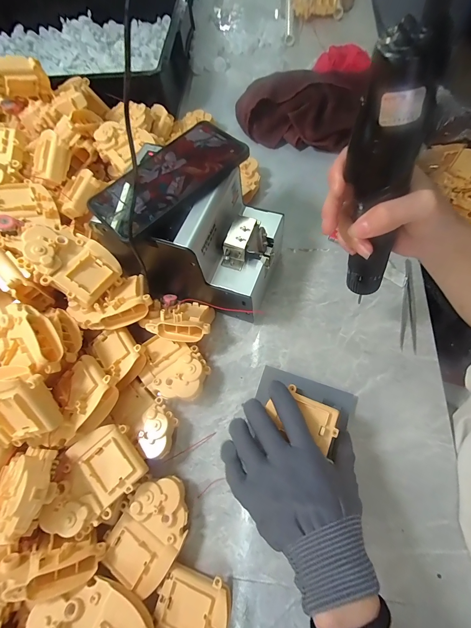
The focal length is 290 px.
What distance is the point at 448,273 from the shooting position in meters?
0.270

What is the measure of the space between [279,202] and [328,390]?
11.94 inches

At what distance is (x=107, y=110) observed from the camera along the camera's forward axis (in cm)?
49.4

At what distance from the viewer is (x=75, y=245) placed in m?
0.336

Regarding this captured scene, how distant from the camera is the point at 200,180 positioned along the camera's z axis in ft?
0.966

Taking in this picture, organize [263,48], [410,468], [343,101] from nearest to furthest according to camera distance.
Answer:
1. [410,468]
2. [343,101]
3. [263,48]

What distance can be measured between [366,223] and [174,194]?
0.182 metres

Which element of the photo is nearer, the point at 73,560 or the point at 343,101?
the point at 73,560

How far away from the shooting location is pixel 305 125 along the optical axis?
47.7 cm

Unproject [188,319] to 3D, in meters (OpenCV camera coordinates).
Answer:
(-0.057, 0.006, 0.350)

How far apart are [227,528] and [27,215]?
43.0 centimetres

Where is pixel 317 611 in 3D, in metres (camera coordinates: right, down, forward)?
(0.057, 0.205, 0.197)

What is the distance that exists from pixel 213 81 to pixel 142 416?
2.237ft

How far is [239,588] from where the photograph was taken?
0.936ft

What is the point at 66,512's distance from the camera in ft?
0.869

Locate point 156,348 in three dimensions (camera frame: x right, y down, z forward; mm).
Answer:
(-99, 44, 361)

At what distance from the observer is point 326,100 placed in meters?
0.470

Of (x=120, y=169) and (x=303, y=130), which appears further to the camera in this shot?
(x=303, y=130)

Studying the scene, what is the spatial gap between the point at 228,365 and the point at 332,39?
2.450 ft

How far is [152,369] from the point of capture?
0.348 m

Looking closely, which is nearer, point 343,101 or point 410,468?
point 410,468

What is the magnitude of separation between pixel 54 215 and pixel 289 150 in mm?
395

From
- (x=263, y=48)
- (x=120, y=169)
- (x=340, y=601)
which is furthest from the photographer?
(x=263, y=48)
